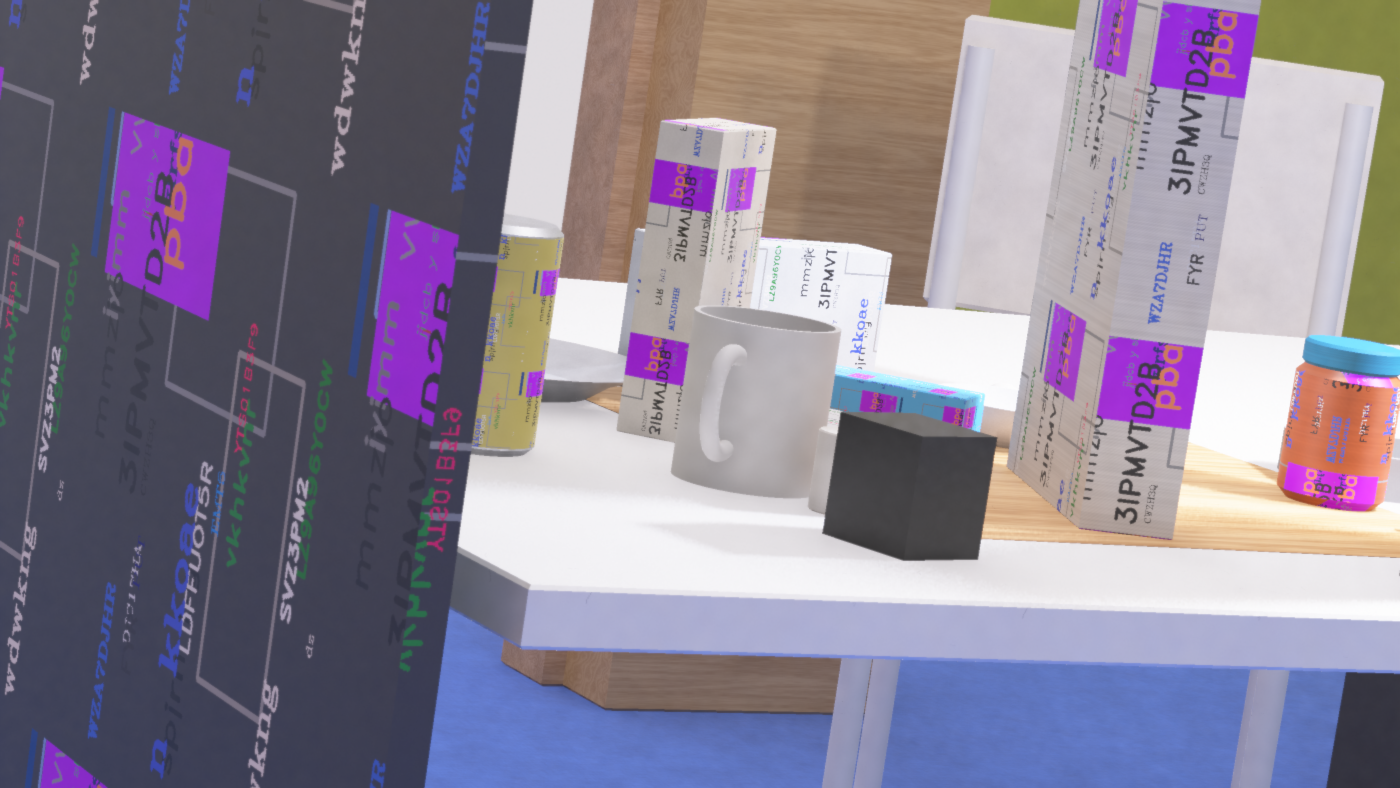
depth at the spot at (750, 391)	6.7 ft
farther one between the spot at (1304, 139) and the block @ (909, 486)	the spot at (1304, 139)
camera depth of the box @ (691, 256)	7.2 ft
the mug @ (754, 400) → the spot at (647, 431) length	0.5 ft
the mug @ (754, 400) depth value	6.7 ft
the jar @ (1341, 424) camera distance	7.6 ft
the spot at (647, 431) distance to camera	7.2 ft
